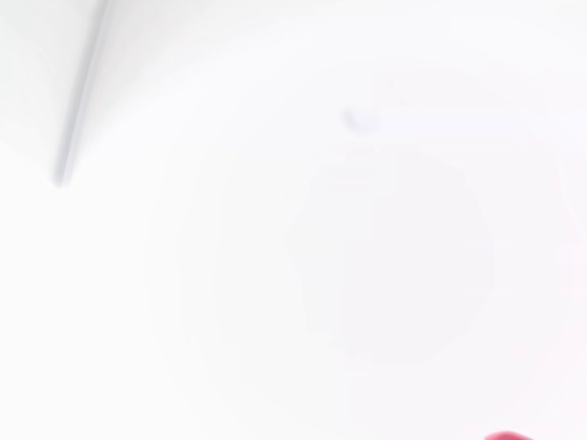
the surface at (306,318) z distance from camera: 42.0 centimeters
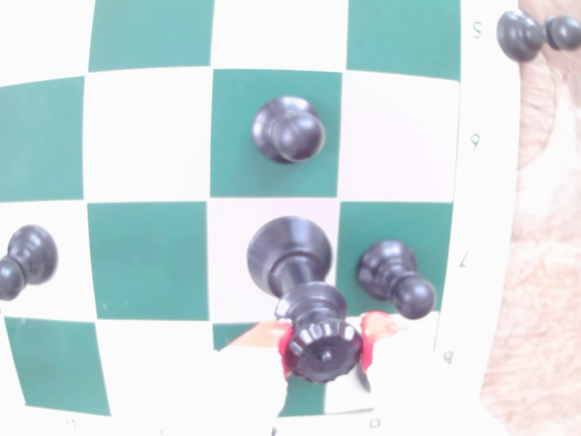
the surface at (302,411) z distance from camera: 15.7 centimeters
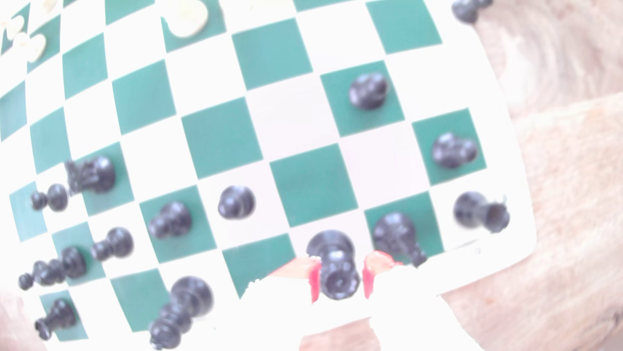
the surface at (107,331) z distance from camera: 19.0 centimeters
